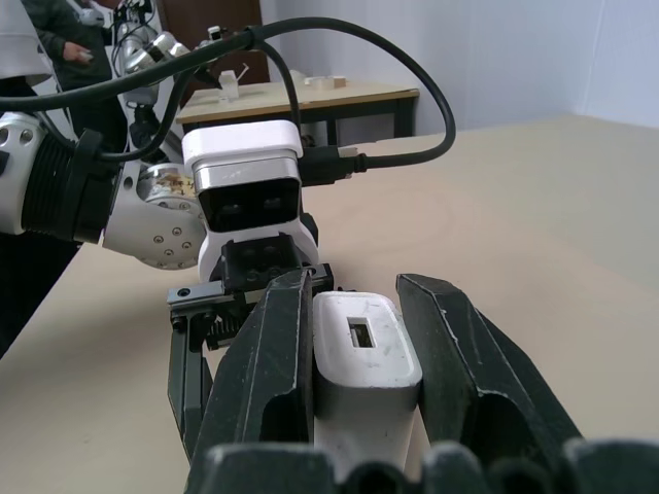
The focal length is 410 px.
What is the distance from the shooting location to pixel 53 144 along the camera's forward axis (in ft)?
0.703

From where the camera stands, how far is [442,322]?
0.238ft

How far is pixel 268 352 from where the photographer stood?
65mm

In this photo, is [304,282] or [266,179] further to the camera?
[266,179]

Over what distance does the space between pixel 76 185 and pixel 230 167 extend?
0.384 ft

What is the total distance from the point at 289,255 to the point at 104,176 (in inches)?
4.72

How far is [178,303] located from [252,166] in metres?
0.069

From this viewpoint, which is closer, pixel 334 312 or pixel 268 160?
pixel 334 312

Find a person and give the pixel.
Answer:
[45,40]

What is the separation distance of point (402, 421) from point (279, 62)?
17.2 centimetres

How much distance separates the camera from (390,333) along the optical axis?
9.0 centimetres

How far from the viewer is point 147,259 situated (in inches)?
10.13

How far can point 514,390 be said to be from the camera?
0.061 metres

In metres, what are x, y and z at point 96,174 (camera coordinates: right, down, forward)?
(-0.125, -0.039, 0.221)

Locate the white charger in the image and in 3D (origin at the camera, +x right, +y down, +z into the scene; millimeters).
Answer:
(367, 356), at (9, 23, 83)

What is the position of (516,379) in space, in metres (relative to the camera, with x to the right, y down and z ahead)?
(0.030, 0.021, 0.063)

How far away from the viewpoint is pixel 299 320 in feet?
0.242

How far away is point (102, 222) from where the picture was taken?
0.231 metres

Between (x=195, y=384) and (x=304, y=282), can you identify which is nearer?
(x=304, y=282)
